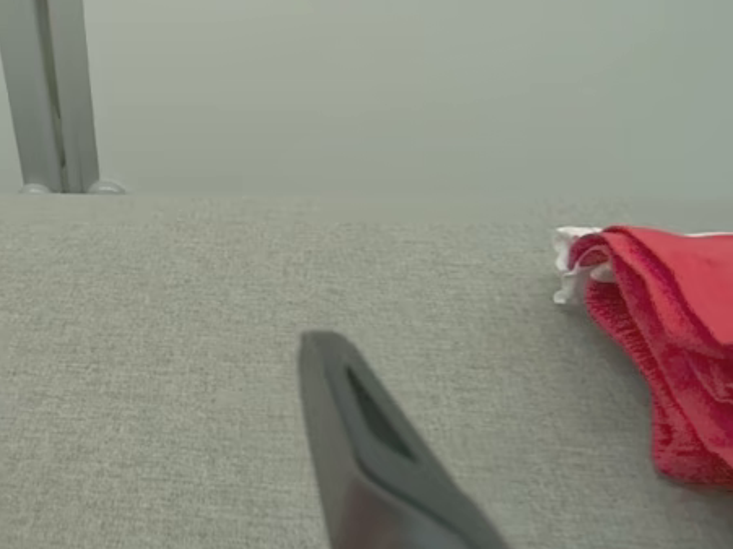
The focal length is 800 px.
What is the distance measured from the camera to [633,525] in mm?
257

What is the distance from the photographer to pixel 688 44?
727mm

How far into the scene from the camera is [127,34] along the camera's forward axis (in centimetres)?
66.0

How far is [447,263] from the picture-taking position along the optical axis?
378 mm

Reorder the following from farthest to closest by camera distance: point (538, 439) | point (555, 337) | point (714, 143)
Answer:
point (714, 143), point (555, 337), point (538, 439)

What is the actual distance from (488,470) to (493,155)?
0.518 metres

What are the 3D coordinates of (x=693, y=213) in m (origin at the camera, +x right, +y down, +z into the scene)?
(0.157, -0.030, 0.468)

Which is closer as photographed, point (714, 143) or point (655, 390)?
point (655, 390)

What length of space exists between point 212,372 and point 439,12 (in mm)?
482

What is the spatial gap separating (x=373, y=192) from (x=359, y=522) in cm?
67.8

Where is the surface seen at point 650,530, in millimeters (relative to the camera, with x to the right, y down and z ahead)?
(77, 73, 257)

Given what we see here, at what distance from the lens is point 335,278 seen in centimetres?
35.3

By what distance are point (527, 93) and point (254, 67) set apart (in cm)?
22.4

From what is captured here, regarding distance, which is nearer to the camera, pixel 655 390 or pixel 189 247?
pixel 655 390

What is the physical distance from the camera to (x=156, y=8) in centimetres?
65.2

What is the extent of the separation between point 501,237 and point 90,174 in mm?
452

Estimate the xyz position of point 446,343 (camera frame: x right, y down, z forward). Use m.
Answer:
(0.028, 0.026, 0.320)

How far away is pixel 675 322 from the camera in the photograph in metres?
0.262

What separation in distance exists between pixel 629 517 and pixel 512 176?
53.1 cm

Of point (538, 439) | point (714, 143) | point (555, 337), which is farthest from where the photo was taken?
point (714, 143)

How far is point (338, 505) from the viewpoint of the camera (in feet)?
0.294

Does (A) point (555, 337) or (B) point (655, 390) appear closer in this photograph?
(B) point (655, 390)

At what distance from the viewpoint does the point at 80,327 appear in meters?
0.301
